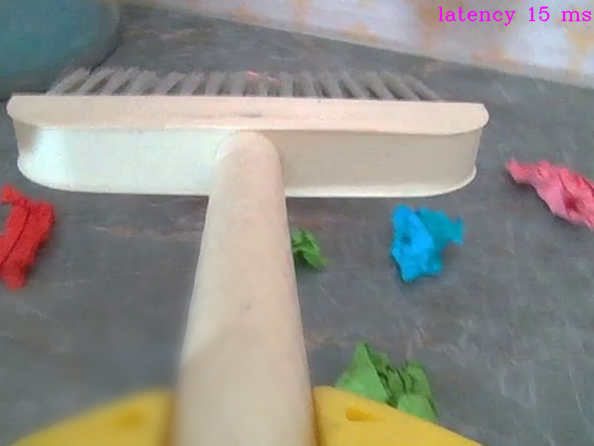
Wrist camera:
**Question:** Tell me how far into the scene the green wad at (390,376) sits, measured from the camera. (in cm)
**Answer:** Approximately 31.3 cm

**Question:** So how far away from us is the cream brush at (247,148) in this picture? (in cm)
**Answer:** Approximately 15.7 cm

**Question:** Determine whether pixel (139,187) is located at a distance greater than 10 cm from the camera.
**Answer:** Yes

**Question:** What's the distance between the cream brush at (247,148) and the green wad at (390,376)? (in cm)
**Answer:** Approximately 19.9 cm

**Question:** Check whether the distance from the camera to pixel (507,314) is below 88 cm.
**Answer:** Yes

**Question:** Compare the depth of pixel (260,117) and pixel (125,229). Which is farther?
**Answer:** Pixel (125,229)

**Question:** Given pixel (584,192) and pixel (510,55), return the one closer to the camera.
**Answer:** Pixel (584,192)

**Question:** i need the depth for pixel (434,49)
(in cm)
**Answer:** Approximately 57.3 cm

